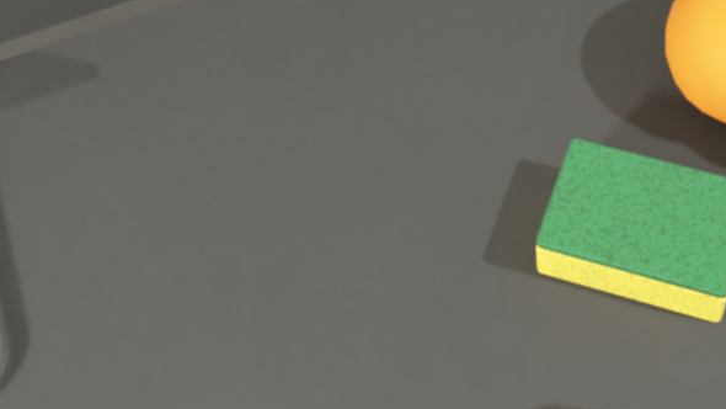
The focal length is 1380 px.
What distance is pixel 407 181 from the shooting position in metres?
0.671

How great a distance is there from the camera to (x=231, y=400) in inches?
24.88

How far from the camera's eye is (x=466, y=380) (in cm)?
62.1

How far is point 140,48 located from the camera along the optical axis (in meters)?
0.727

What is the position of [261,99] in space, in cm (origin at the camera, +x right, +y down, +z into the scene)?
(-5.1, -5.3, 70.3)

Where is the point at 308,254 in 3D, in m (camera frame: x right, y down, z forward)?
(-0.026, 0.024, 0.660)

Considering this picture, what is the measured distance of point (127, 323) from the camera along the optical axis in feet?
2.154

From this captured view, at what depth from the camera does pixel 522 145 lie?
0.671m

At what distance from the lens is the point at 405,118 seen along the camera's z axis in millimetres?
687

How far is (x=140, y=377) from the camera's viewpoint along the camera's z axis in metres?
0.643

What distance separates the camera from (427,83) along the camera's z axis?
0.695m
